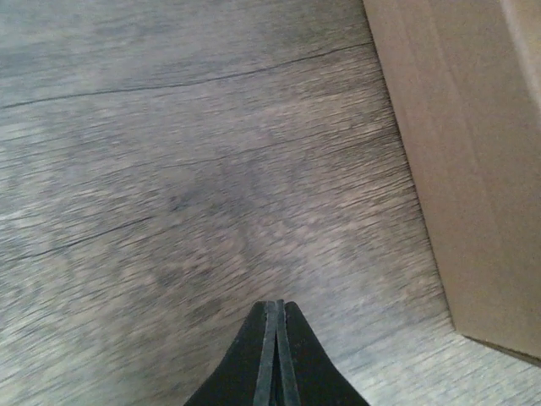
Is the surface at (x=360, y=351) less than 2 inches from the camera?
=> no
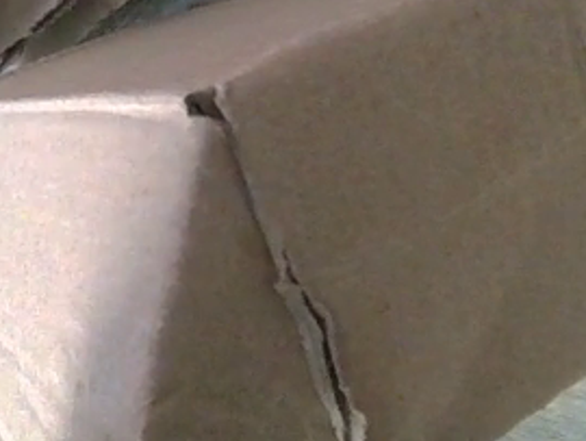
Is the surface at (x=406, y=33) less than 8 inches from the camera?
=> yes
